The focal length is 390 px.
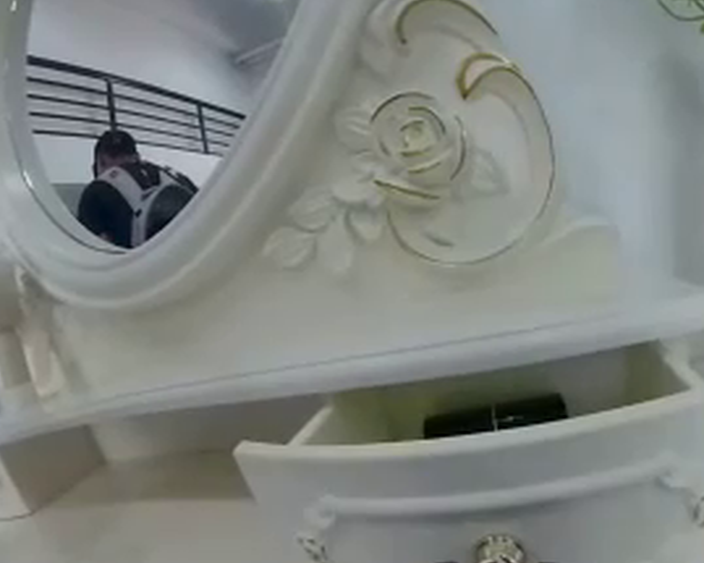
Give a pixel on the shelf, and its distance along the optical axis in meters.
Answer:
(338, 378), 0.158 meters

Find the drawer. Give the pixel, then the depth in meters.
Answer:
(556, 472), 0.090 meters

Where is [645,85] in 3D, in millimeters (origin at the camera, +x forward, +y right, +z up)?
(229, 191, 155)

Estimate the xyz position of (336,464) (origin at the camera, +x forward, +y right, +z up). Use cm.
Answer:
(11.6, -0.7, -5.5)

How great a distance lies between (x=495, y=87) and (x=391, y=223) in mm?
109

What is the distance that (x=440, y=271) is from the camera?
0.869 feet

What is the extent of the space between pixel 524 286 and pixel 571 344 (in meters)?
0.128

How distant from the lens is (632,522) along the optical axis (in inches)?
3.19

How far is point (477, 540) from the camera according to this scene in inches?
3.85

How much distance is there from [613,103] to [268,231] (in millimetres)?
263

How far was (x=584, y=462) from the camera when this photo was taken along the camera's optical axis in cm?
8.7

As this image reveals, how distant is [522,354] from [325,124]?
0.215 m

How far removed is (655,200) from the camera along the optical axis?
233 millimetres

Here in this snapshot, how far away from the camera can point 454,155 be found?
241 mm

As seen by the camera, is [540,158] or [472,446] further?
[540,158]

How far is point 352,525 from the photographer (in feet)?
0.375

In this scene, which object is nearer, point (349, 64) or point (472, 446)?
point (472, 446)

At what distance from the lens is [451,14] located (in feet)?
0.791

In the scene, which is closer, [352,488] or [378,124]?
[352,488]
